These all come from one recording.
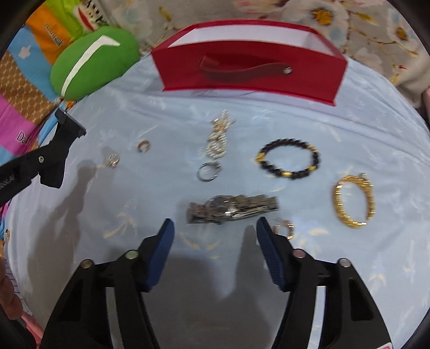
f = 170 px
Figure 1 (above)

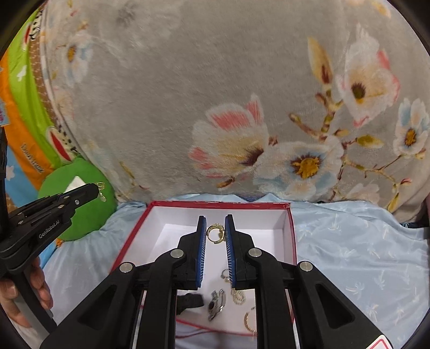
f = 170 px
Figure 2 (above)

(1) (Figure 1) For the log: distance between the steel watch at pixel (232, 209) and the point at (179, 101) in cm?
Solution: 20.2
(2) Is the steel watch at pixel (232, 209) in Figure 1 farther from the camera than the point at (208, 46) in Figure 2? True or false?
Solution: false
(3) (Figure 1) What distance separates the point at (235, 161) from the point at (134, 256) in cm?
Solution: 13.3
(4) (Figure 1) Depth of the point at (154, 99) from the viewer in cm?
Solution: 25.8
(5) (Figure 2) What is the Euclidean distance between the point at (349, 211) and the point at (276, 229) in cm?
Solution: 21.5
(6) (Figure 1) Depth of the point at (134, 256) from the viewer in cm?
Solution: 7.1
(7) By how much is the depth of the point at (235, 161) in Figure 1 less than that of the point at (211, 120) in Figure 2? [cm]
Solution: 12.8
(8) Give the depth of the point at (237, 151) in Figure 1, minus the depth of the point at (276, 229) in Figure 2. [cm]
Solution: -18.5
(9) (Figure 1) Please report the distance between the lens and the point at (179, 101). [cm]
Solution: 24.6
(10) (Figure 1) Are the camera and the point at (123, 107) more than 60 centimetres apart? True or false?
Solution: false
